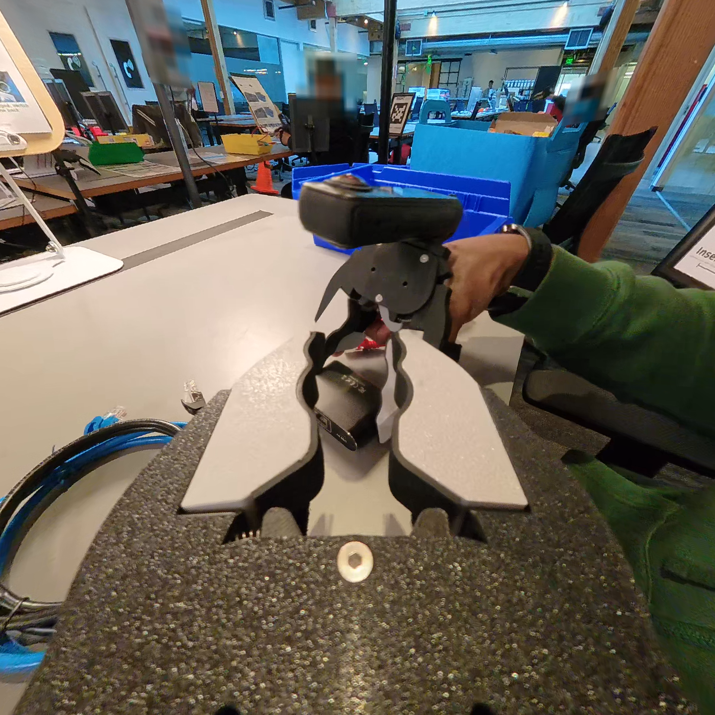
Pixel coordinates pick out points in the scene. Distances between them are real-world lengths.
Prompt: how far between the spot at (419, 334) and the spot at (626, 448)
Response: approx. 41.3 cm

Prompt: how far between the spot at (81, 367) and the spot at (585, 237)
Response: approx. 183.0 cm

Prompt: how far between the spot at (301, 494) and the spot at (641, 577)
Response: approx. 28.4 cm

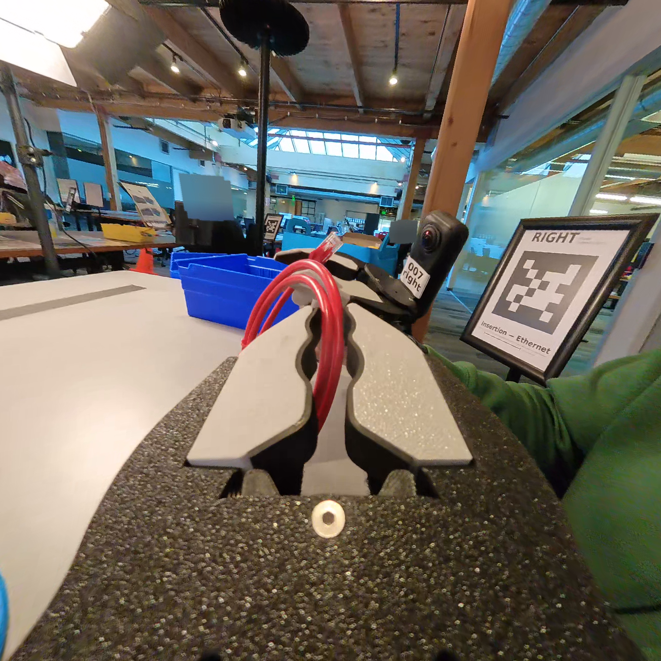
Prompt: how far between the spot at (475, 115) and the spot at (347, 32)
Response: approx. 320.7 cm

Prompt: how far between the spot at (201, 313) and the spot at (526, 285)
Response: approx. 66.4 cm

Prompt: how far between the spot at (362, 94) and the spot at (648, 168)
Response: approx. 423.9 cm

